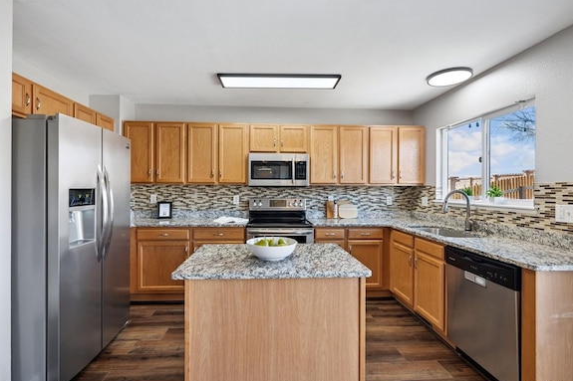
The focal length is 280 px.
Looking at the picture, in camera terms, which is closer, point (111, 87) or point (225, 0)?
point (225, 0)

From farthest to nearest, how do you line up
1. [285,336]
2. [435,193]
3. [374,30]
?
[435,193] → [374,30] → [285,336]

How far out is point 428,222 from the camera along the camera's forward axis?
3.63 meters

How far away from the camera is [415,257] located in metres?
2.90

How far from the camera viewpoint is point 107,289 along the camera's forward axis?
7.49 ft

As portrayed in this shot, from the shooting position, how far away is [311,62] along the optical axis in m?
2.50

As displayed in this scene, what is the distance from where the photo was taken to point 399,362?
88.1 inches

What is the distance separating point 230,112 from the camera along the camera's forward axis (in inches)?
153

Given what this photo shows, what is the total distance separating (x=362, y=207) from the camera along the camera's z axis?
4.13 metres

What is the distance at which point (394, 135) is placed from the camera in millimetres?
3857

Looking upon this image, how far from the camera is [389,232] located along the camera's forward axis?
348 cm

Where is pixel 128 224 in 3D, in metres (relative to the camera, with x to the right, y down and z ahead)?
(-1.51, 0.32, 2.67)

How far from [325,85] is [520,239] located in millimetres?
2183

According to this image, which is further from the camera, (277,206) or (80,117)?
(277,206)

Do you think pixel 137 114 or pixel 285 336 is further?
pixel 137 114

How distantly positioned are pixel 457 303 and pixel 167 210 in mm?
3290

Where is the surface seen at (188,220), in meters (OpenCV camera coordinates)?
(-1.23, 0.37, 3.55)

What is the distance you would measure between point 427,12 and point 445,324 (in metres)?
2.36

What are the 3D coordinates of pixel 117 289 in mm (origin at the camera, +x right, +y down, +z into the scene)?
(-1483, 870, 2453)

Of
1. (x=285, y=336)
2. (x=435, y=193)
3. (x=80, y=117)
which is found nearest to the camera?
(x=285, y=336)

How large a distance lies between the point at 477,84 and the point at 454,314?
2.18 m

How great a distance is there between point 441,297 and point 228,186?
2.73 meters

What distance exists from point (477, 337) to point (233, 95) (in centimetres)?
324
